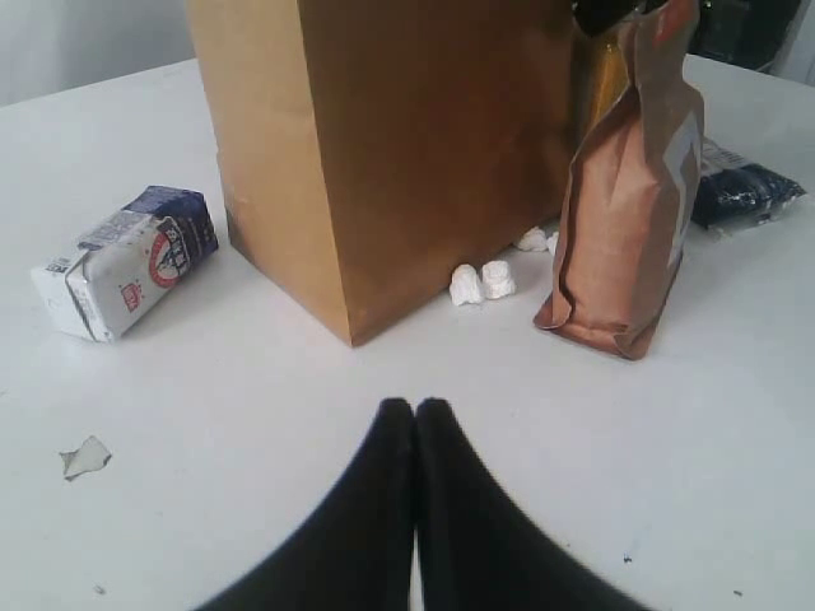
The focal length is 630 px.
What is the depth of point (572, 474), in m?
0.296
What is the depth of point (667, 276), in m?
0.351
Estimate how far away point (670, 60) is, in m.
0.307
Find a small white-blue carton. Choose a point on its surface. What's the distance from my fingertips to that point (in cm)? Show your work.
Where the fingertips would meet: at (415, 443), depth ~ 12.0 cm
Small white-blue carton: at (129, 261), depth ~ 35.7 cm
Ahead = object depth - fingertip depth = 35.7 - 12.0 = 23.7 cm
Right of the fingertips ~ -15.8 cm
Down from the fingertips ~ -4.0 cm
Distance = sqrt(ahead**2 + right**2 + down**2) = sqrt(23.7**2 + (-15.8)**2 + (-4.0)**2) = 28.8 cm
